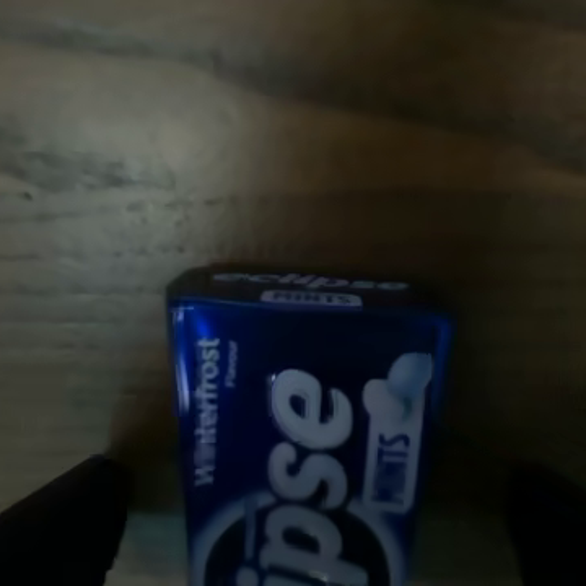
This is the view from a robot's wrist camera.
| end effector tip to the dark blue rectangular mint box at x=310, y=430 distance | 4 centimetres |
